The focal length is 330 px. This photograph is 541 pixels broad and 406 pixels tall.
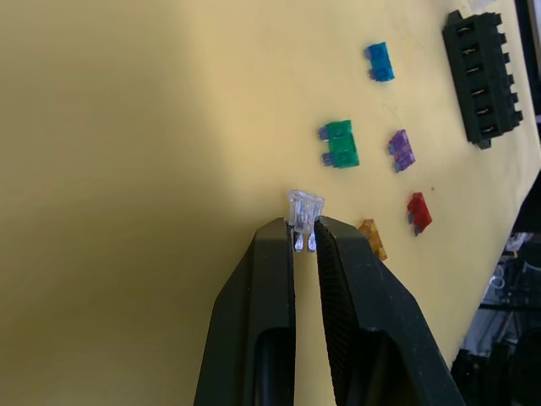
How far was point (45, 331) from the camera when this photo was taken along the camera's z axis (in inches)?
2.42

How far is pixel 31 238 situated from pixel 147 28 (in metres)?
0.057

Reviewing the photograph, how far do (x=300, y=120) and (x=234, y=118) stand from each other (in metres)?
0.031

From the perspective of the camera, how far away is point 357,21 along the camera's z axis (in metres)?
0.166

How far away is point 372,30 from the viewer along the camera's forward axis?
17.6 centimetres

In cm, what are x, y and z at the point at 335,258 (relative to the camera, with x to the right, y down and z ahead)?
(1.4, 1.3, 7.2)

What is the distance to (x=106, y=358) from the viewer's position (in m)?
0.068

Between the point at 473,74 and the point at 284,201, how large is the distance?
8.83 inches

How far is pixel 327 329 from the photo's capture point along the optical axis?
76mm

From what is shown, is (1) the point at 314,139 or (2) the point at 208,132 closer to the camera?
(2) the point at 208,132

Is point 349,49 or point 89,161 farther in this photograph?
point 349,49

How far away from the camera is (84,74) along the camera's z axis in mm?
73

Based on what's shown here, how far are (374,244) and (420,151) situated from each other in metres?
0.090

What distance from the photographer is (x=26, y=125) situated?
0.210 feet

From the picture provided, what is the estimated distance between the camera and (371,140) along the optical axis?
0.515ft

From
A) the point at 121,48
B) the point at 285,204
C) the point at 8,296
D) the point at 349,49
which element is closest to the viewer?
the point at 8,296

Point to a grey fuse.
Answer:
(304, 205)

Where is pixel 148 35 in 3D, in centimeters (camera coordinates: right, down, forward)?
(-3.1, -4.1, 8.5)
